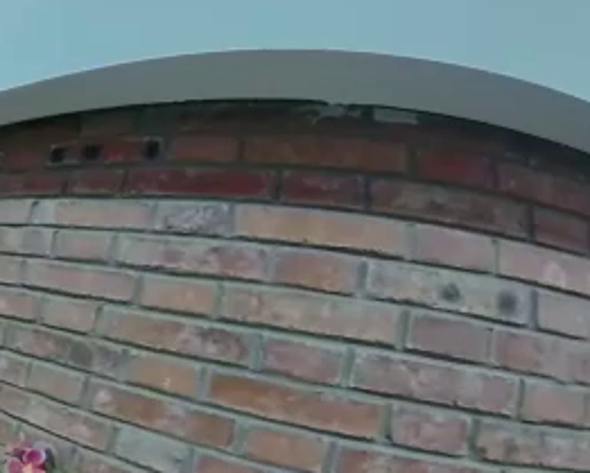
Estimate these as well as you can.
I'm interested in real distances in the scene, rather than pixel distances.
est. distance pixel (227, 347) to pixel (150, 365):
4.4 in
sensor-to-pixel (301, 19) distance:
16.6 in
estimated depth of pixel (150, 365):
16.5 in
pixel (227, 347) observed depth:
17.0 in
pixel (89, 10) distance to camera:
17.6 in
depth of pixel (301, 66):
17.2 in
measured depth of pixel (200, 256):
18.5 in
